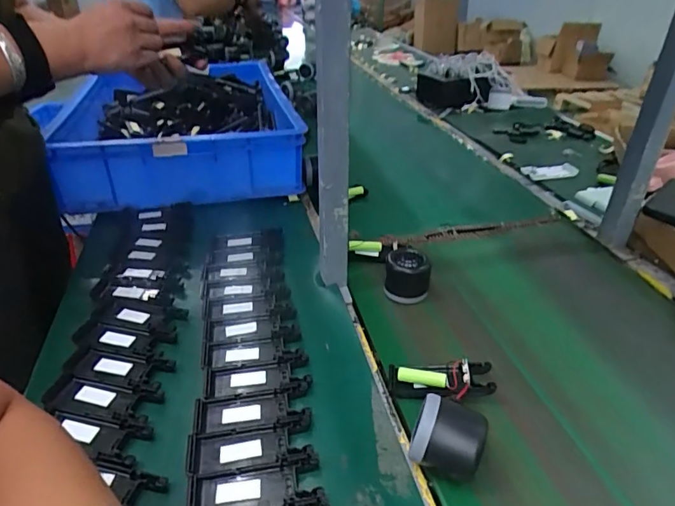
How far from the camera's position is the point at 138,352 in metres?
0.513

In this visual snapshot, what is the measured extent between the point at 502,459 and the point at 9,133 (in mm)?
679

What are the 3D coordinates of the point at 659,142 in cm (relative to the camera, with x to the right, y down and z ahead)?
(42.9, -14.8, 64.0)

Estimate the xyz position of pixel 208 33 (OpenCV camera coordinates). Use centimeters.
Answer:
(-64.2, -109.8, 240.3)

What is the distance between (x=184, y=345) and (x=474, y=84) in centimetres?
114.7

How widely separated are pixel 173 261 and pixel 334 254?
238 mm

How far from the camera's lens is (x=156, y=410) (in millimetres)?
452

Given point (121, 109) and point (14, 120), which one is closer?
point (14, 120)

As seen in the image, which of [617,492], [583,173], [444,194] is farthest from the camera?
[444,194]

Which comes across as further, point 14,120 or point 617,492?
point 14,120

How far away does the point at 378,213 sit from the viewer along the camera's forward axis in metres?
0.915

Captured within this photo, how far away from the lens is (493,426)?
0.445 m

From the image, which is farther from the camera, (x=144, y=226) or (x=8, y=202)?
(x=144, y=226)

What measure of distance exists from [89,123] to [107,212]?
39.4 cm

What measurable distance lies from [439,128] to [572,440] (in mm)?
985

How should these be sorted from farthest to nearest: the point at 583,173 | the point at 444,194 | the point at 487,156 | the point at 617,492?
1. the point at 444,194
2. the point at 487,156
3. the point at 583,173
4. the point at 617,492

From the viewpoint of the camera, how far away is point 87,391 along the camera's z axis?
0.463m

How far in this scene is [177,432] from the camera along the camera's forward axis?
1.432ft

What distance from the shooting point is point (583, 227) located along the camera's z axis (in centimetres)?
78.4

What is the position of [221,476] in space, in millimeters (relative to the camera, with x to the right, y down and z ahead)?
(-95, 184, 395)

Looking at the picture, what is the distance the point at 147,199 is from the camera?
805 millimetres

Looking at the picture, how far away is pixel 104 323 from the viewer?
1.809 feet

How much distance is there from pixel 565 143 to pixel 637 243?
0.463 m
